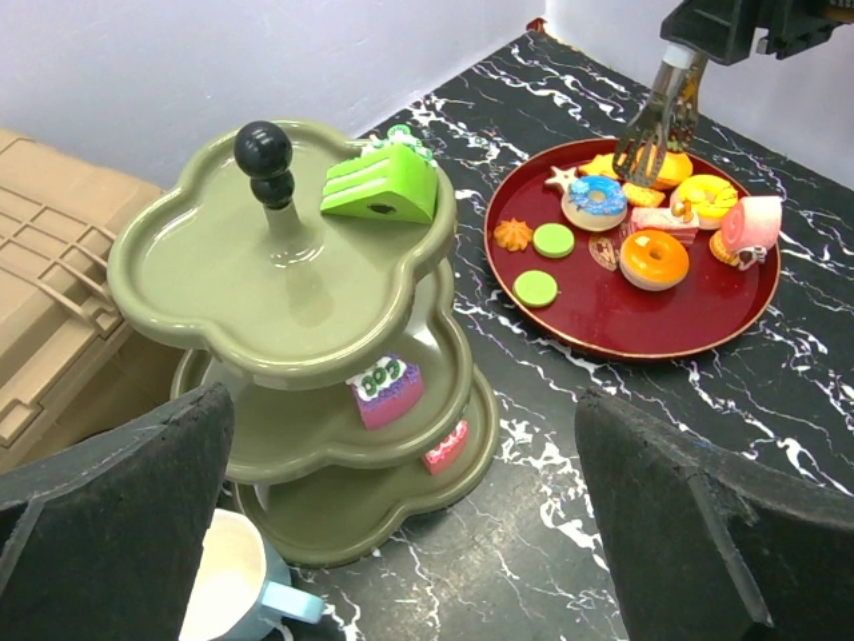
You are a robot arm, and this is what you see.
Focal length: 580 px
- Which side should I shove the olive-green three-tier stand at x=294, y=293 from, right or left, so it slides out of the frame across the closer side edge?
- right
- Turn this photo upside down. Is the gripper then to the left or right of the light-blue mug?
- left
